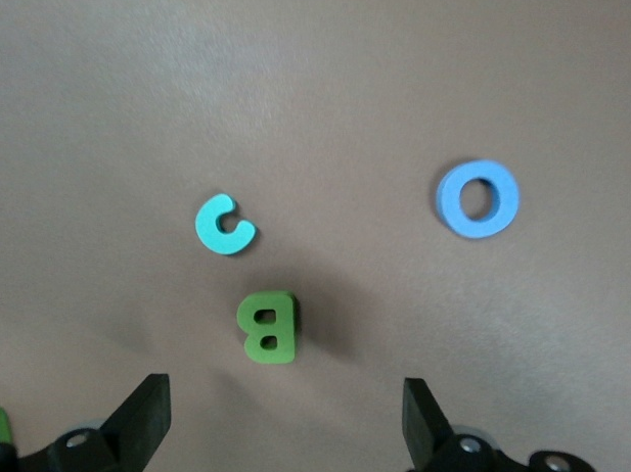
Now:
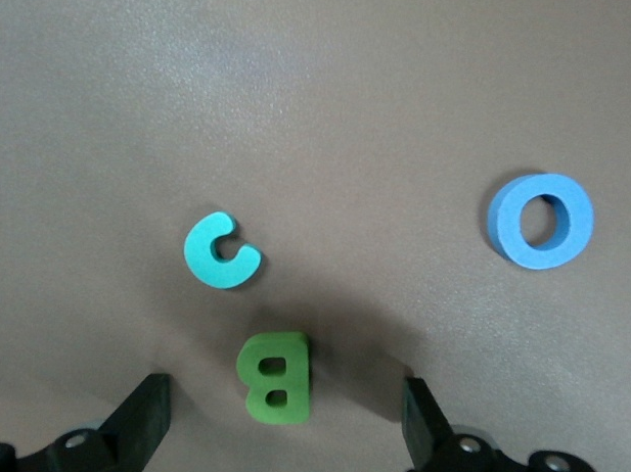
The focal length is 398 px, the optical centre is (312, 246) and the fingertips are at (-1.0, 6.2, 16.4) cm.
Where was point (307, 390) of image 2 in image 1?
[292, 336]
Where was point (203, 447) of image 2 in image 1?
[209, 385]
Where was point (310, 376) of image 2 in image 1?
[295, 325]
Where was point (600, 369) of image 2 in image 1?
[534, 321]
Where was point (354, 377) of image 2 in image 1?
[330, 325]
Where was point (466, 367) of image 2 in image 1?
[423, 320]
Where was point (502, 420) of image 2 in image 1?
[454, 364]
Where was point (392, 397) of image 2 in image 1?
[362, 345]
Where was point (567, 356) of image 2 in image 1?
[505, 310]
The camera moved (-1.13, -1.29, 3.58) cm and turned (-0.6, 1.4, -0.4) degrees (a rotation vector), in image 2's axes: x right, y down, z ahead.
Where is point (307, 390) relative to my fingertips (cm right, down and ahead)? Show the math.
In image 1: (292, 336)
Lens distortion: small
With the camera's turn undone = (292, 336) rotated by (0.6, -1.4, 0.4) degrees = (282, 332)
Shift in y = 332 - 390 = -58 px
Pixels from centre = 332 - 246 = 86 px
Depth = (focal length · move down - pixels from centre · move ahead) / shift = (398 · (-1.29) - 86 · 3.58) / (-58) = (-513.42 - 307.88) / (-58) = -821.3 / (-58) = 14.2 cm
Right of the camera = (x - centre x) · depth / focal length = (307 - 312) · 14.2 / 398 = -0.2 cm
Down from the camera = (y - centre y) · depth / focal length = (390 - 246) · 14.2 / 398 = 5.1 cm
Offset = (right, down, depth) - fingertips = (-0.2, 5.1, 14.2) - (-1.0, 6.2, 16.4) = (0.8, -1.1, -2.2) cm
Would the fingertips close on that exact spot? maybe
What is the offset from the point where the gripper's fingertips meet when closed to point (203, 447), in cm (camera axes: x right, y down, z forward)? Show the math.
In image 1: (209, 385)
Lens distortion: small
With the camera's turn undone = (209, 385) rotated by (0.6, -1.4, 0.4) degrees = (198, 380)
Shift in y = 380 - 447 = -67 px
Pixels from centre = 380 - 246 = 134 px
Depth = (focal length · move down - pixels from centre · move ahead) / shift = (398 · (-1.29) - 134 · 3.58) / (-67) = (-513.42 - 479.72) / (-67) = -993.14 / (-67) = 14.8 cm
Right of the camera = (x - centre x) · depth / focal length = (203 - 312) · 14.8 / 398 = -4.1 cm
Down from the camera = (y - centre y) · depth / focal length = (447 - 246) · 14.8 / 398 = 7.5 cm
Offset = (right, down, depth) - fingertips = (-4.1, 7.5, 14.8) - (-1.0, 6.2, 16.4) = (-3.1, 1.3, -1.6) cm
Would the fingertips close on that exact spot? maybe
